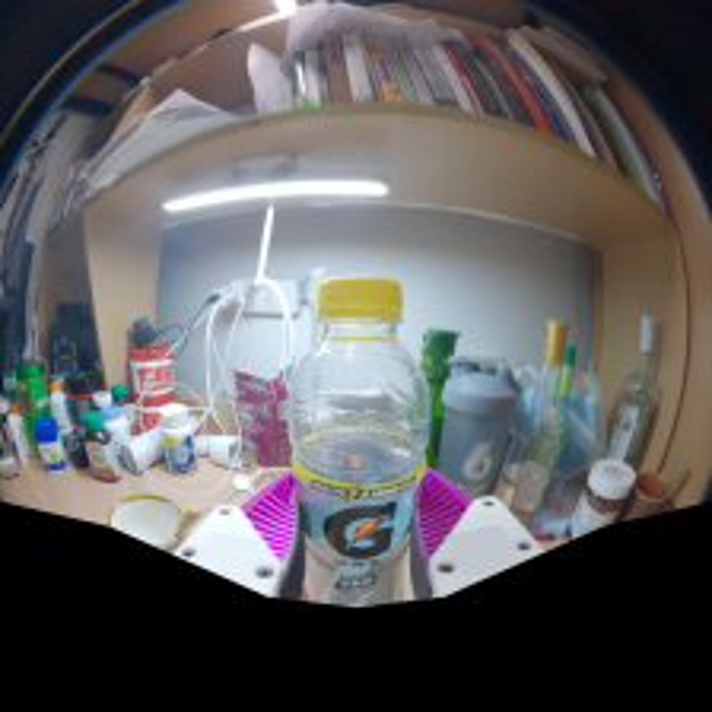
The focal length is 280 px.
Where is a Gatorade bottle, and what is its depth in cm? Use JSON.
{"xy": [360, 405], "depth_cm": 8.7}
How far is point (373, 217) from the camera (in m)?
0.504
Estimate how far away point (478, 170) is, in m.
0.261
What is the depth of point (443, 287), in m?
0.512
